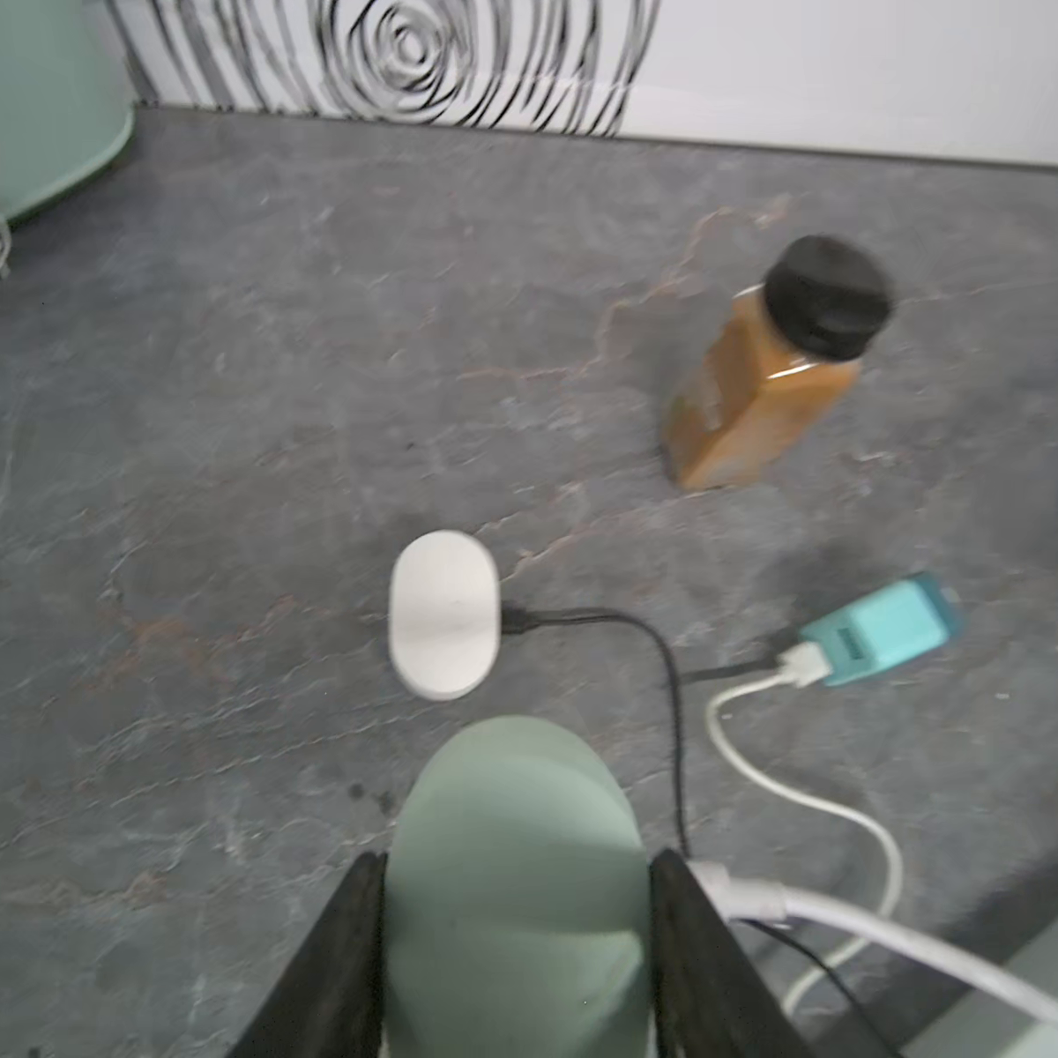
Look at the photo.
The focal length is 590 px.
**farther from camera: the jar at (771, 367) or the green headset case at (516, 816)?**
The jar

**Quick one: depth of the loose adapter at (873, 631) (centimetres)? No need to be exact.**
23 centimetres

**narrower than 2.8 centimetres, the jar at (771, 367)? True or false?**
False

